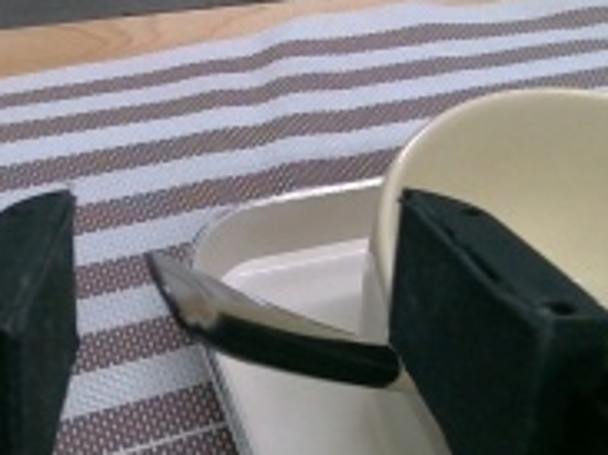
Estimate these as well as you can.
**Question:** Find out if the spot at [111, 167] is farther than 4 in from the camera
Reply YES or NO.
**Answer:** YES

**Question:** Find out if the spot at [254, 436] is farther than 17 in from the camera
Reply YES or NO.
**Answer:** NO

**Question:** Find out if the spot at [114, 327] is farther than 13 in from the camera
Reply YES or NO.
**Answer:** NO

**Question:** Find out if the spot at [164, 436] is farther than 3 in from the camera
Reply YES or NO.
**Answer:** YES

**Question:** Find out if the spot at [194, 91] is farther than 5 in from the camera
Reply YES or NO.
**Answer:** YES

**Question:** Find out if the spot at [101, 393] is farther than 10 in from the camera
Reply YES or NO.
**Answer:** NO

